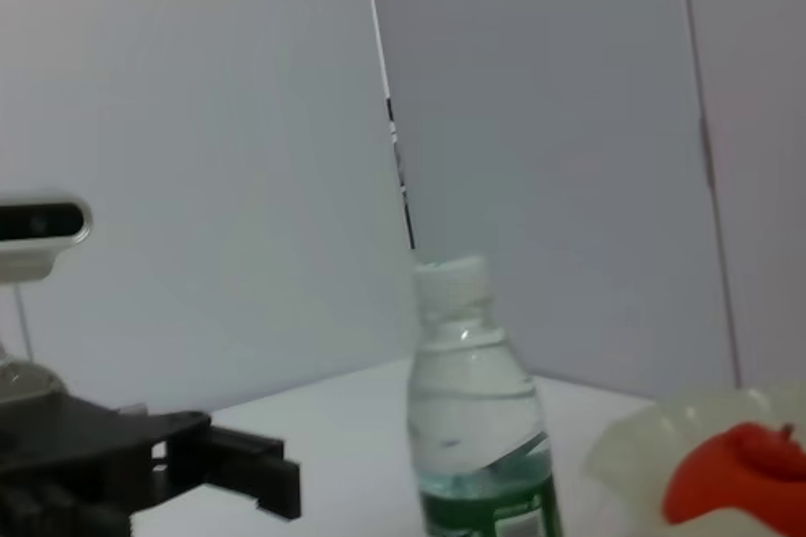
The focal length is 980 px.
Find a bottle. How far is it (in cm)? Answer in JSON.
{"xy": [484, 469], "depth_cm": 40.8}
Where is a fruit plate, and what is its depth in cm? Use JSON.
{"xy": [648, 453], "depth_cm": 52.7}
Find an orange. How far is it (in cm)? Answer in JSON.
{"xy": [744, 474], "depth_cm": 44.6}
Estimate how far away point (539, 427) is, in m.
0.418
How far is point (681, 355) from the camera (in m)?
0.729
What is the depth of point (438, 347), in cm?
41.8
